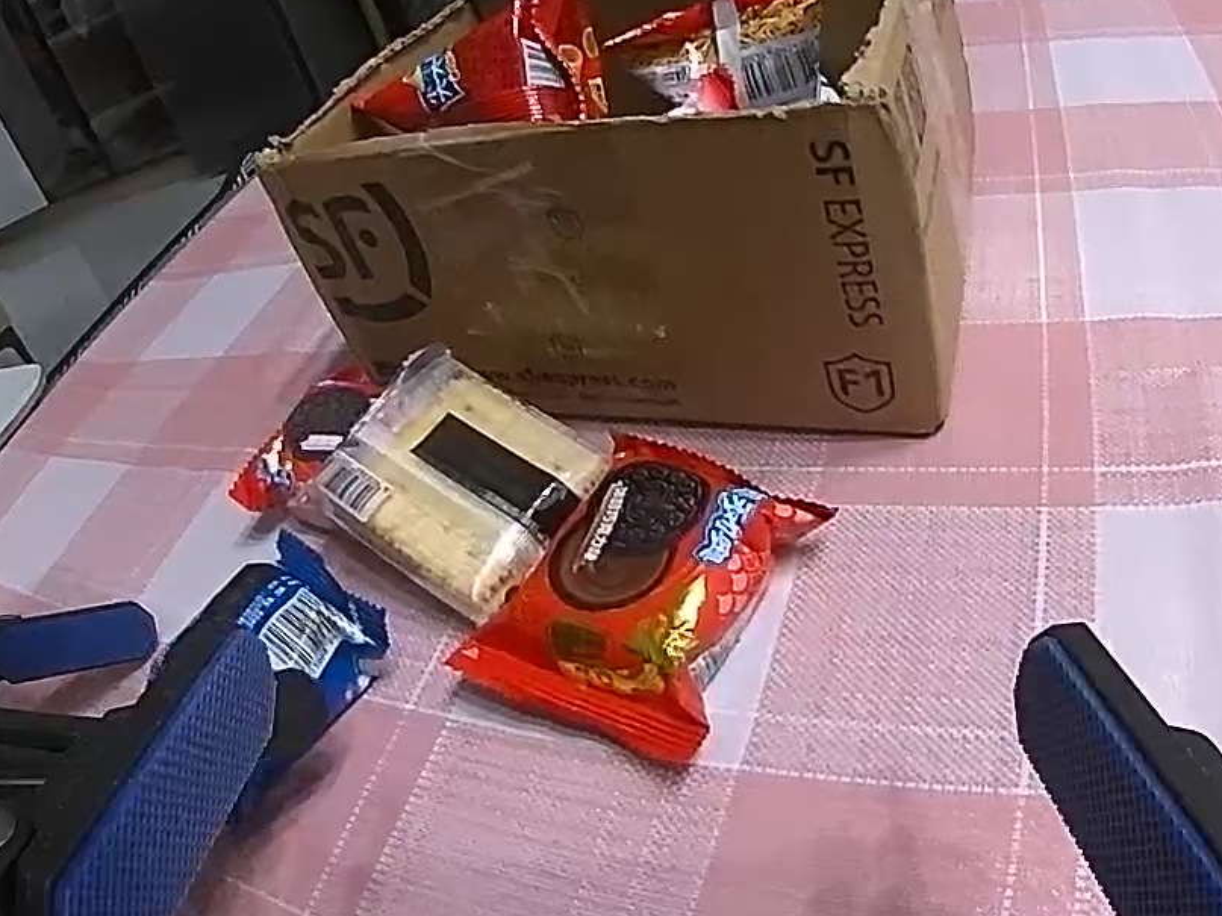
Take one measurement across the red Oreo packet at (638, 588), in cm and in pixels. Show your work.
Actual size ≈ 7.5 cm
Opposite edges: (564, 719), (712, 460)
Apparent size = √((712 - 564)² + (719 - 460)²) = 298 px
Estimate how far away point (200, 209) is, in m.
2.342
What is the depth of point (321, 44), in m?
2.275
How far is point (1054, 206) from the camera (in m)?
0.326
